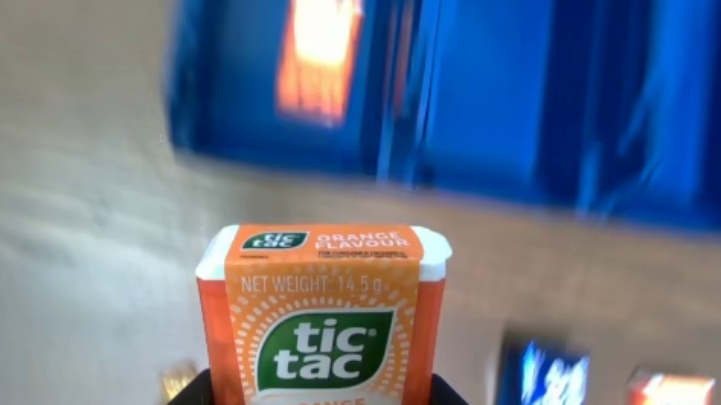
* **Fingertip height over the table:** 161 mm
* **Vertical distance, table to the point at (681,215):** 30 mm
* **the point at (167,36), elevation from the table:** 0 mm
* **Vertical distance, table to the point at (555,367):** 24 mm
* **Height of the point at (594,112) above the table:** 47 mm
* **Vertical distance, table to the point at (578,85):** 37 mm
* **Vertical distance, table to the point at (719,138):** 18 mm
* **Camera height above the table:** 257 mm
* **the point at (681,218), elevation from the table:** 31 mm
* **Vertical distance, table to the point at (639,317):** 0 mm
